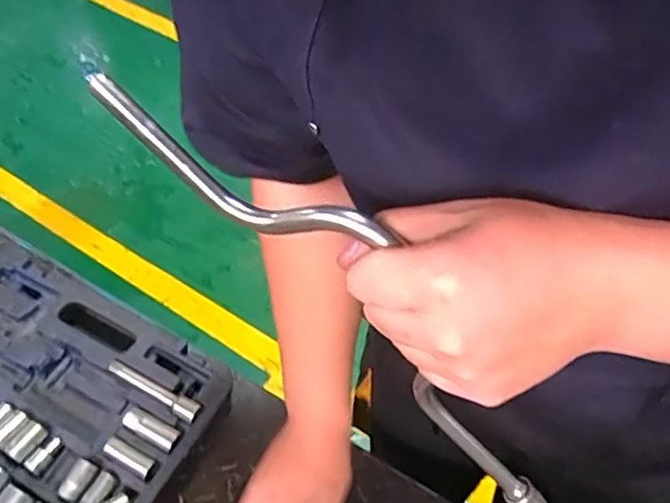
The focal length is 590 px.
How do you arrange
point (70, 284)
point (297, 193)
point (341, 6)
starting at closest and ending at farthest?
point (341, 6) → point (297, 193) → point (70, 284)

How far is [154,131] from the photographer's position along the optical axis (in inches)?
11.40

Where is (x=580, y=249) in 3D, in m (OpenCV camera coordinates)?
(0.106, -0.001, 0.257)

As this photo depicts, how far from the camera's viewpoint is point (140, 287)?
1.686 metres

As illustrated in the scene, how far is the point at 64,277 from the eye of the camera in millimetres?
782

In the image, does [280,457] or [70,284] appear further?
[70,284]

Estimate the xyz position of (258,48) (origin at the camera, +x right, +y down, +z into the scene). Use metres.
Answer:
(-0.039, -0.105, 0.306)

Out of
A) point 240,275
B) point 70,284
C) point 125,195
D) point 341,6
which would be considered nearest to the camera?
point 341,6

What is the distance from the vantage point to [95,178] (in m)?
1.986

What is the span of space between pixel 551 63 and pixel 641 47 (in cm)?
3.3

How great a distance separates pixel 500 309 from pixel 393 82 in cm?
11.5

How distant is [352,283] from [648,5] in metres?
0.158

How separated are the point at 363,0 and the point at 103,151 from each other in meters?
1.993

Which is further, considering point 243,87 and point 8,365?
point 8,365

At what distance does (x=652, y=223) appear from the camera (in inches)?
10.31

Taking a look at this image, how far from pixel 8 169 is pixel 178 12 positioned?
1.933m

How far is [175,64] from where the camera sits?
9.025ft

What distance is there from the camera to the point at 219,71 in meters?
0.373

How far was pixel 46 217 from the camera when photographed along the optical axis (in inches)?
74.62

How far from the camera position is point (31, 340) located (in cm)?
71.3

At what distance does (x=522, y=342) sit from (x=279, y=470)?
0.302 meters

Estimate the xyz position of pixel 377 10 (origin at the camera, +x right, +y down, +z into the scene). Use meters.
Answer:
(0.018, -0.104, 0.258)

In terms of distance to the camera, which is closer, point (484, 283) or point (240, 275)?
point (484, 283)
